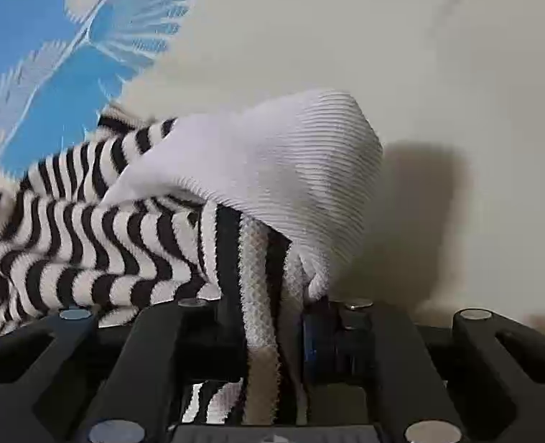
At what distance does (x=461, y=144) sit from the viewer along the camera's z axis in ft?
0.62

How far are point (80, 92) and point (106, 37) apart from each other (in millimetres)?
54

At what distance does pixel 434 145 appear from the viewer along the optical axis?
196mm

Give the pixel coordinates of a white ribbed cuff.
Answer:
(302,166)

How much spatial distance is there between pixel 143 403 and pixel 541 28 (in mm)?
201

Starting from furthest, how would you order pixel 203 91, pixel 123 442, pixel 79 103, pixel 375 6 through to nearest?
1. pixel 79 103
2. pixel 203 91
3. pixel 375 6
4. pixel 123 442

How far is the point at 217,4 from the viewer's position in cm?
32.6

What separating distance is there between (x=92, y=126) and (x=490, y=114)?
25.6 cm

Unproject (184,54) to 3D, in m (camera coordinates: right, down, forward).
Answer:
(-0.055, -0.103, 0.321)

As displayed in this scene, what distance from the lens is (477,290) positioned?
16.5cm

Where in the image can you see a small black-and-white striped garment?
(81,238)

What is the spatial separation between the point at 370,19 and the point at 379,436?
0.728ft

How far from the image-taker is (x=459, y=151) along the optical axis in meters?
0.19

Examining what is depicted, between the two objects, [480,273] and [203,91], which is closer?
[480,273]

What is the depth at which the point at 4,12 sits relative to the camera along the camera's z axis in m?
0.66

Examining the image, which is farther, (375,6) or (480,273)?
(375,6)

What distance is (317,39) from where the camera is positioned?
25.7cm

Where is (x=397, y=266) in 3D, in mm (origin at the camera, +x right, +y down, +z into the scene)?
(43, 16, 185)

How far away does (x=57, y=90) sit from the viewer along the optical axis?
40.5 cm
